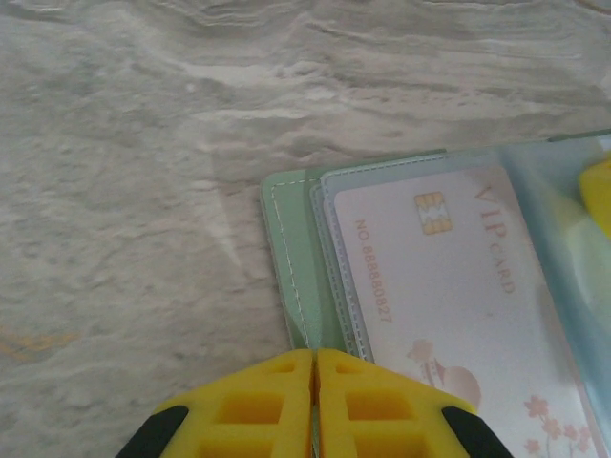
(1) I want to know how far pixel <220, 90> is from pixel <265, 64>. In inches, please. Format: JSON
Solution: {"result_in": 0.7}
(2) Straight-line distance, pixel <431, 353> to pixel <27, 55> in inches? Format: JSON
Solution: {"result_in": 5.3}
(3) Which one is closer up, pixel <431, 353> or pixel <346, 95>? Format: JSON
Solution: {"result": "pixel <431, 353>"}
(4) What's the z-distance of pixel <265, 64> from the camera in inches? Format: JSON
Solution: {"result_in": 4.6}
(5) What depth would a depth sensor at the camera report for pixel <27, 55> in inches? Format: JSON
Solution: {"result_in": 4.0}
(6) I want to know how far pixel <231, 392> is from the camera. In inches, please. Format: JSON
Solution: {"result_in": 2.7}
